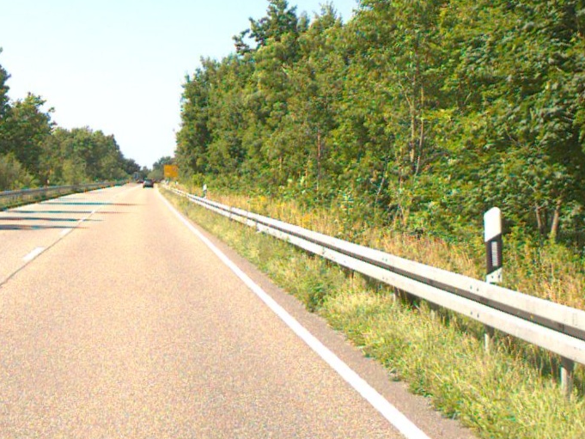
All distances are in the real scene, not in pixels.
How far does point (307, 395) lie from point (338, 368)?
1.55 m

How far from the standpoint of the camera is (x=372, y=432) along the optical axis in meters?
8.66

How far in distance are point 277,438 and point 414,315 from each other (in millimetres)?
4861

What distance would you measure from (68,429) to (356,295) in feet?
23.4

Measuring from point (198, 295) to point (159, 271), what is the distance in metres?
4.68

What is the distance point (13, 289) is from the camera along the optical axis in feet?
60.4

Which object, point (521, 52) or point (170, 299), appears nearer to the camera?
point (170, 299)

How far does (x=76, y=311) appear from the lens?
1586cm

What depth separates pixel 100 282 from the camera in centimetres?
2028

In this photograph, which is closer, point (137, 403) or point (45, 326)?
point (137, 403)

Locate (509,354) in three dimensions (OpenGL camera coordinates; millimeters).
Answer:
(1576, -935, -10380)

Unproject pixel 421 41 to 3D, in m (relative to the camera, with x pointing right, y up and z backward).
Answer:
(2.92, 3.87, -31.91)

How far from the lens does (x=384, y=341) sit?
12.5m

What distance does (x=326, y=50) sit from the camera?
5672cm

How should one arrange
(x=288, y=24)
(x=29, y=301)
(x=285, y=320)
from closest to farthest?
1. (x=285, y=320)
2. (x=29, y=301)
3. (x=288, y=24)

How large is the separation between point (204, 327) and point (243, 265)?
10648 mm

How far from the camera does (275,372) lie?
36.9 feet

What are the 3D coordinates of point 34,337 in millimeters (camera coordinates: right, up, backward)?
(-2480, -1082, -13226)

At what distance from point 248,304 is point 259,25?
5215 centimetres

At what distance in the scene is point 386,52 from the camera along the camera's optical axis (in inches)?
1324

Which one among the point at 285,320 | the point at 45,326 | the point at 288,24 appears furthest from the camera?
the point at 288,24

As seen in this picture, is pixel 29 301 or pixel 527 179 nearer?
pixel 29 301

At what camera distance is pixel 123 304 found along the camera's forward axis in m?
16.8
